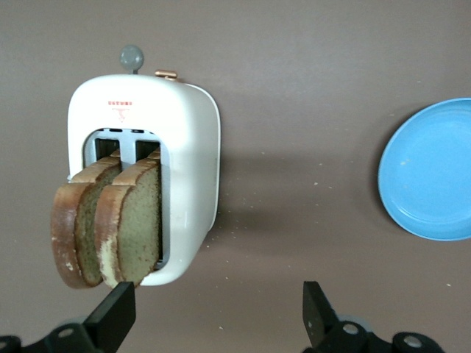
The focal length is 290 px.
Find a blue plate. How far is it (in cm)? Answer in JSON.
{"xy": [424, 176], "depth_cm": 40.5}
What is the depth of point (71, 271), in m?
0.23
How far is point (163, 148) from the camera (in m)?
0.27
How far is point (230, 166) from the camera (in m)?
0.43
